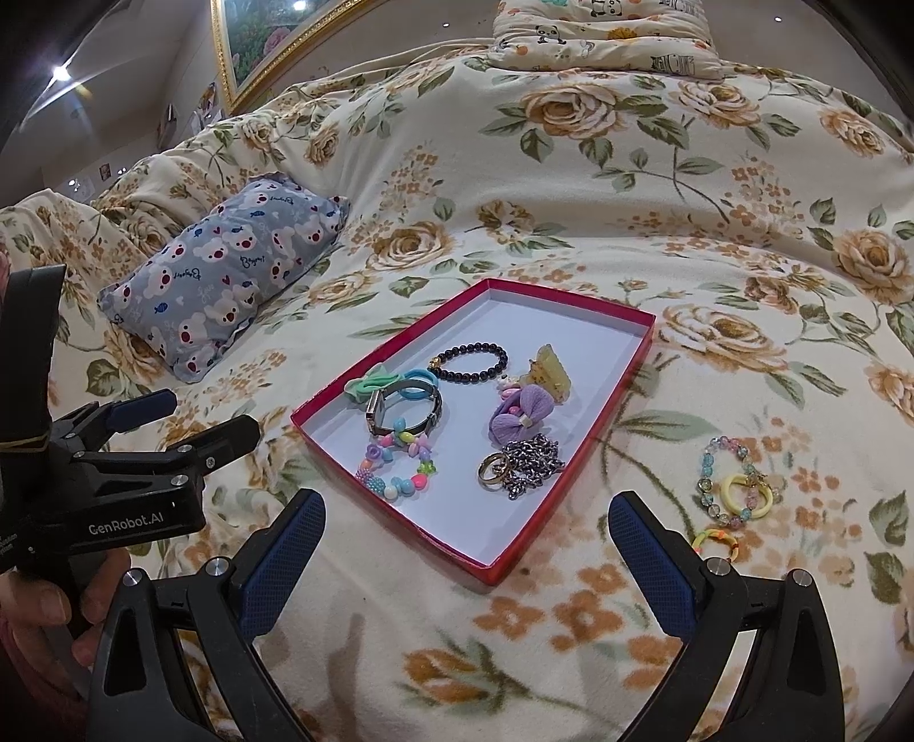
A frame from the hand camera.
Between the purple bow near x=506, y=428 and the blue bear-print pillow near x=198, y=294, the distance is 62 centimetres.
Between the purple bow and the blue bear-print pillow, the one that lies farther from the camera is the blue bear-print pillow.
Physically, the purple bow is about 5 centimetres in length.
